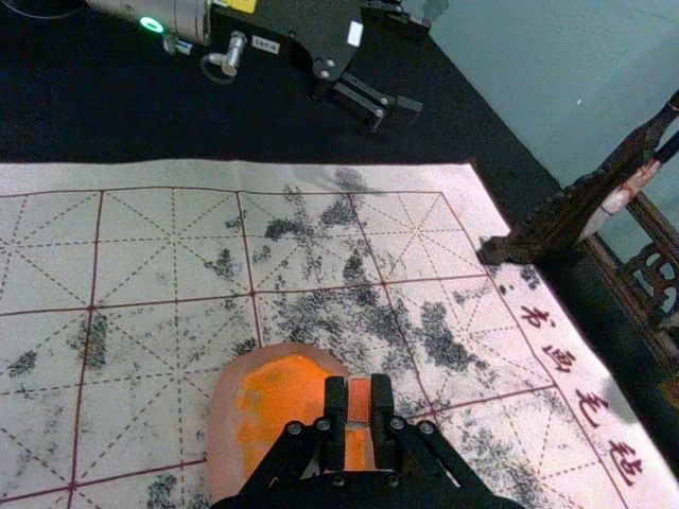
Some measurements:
Of the two, the spot at pixel (455, 348) and the block at (360, 403), the one nearest the camera is the block at (360, 403).
Of the two, the spot at pixel (561, 106) and the dish at (221, 439), the one nearest the camera is the dish at (221, 439).
Of the two, the spot at pixel (272, 230) and the spot at pixel (202, 83), the one nearest the camera is the spot at pixel (272, 230).
Of the two, the spot at pixel (87, 308) and the spot at pixel (537, 145), the one nearest the camera is the spot at pixel (87, 308).
The distance from the camera to the spot at pixel (524, 378) is twenty-nine centimetres.
The distance of the spot at pixel (537, 145) from the block at (360, 403) is about forty-four centimetres.
The straight-line distance between the spot at pixel (561, 106) and the dish at (221, 439) is forty-seven centimetres.
